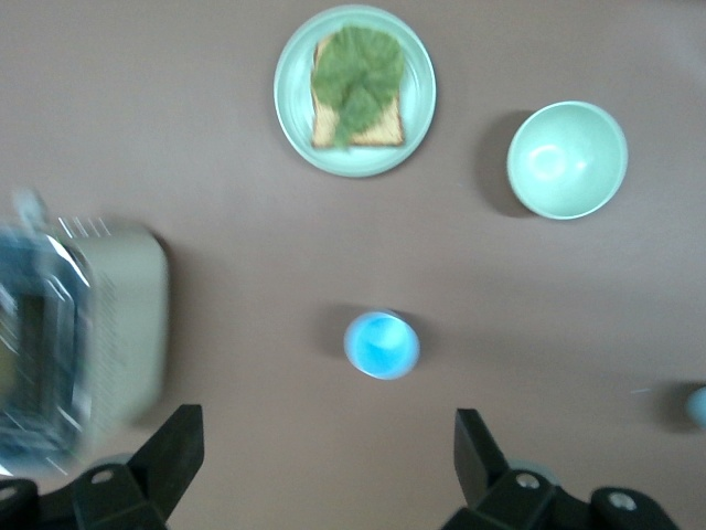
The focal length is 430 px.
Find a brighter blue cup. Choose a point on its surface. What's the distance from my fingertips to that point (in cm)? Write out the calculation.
Where the fingertips would meet: at (329, 431), depth ≈ 16.4 cm
Brighter blue cup: at (381, 345), depth ≈ 57.9 cm
Ahead = object depth − fingertip depth = 57.9 − 16.4 = 41.5 cm
Right of the fingertips ≈ 4.4 cm
Down from the fingertips ≈ 3.9 cm
Straight-line distance = √(ahead² + right² + down²) = √(41.5² + 4.4² + 3.9²) = 41.9 cm
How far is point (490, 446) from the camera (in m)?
0.122
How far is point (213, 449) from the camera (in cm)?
61.9
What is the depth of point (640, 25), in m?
0.524
